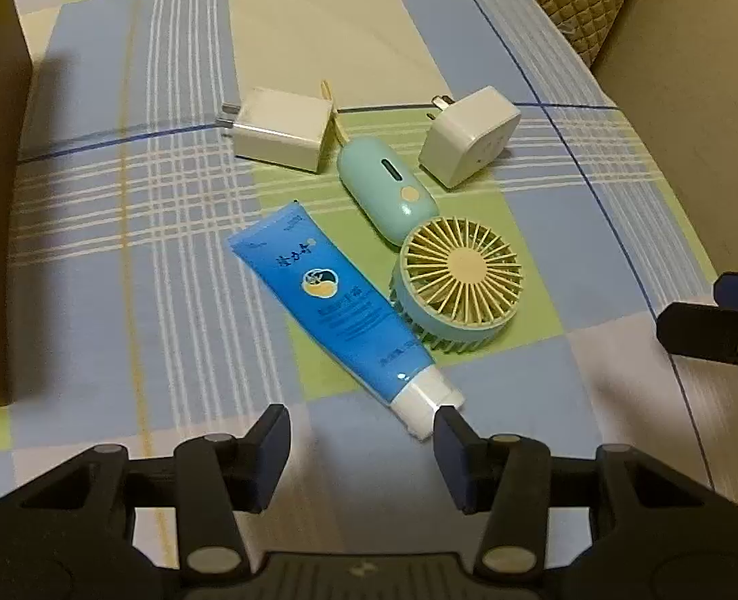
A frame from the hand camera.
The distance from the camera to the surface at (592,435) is 24.7 cm.
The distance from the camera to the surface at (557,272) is 28.8 cm.
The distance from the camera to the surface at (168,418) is 21.2 cm.
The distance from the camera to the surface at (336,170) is 28.8 cm.
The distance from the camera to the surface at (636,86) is 82.4 cm.
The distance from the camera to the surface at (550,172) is 32.4 cm.
